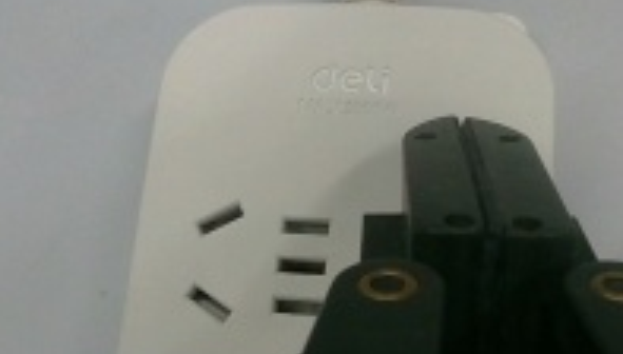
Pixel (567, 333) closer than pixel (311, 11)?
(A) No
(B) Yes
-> B
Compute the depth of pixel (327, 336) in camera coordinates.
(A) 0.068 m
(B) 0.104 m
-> A
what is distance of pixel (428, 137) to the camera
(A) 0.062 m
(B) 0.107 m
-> B
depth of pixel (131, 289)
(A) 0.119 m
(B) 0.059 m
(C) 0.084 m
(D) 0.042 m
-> A
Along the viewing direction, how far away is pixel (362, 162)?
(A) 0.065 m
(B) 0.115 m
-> B
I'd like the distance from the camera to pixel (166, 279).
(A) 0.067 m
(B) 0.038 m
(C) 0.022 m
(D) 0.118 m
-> D
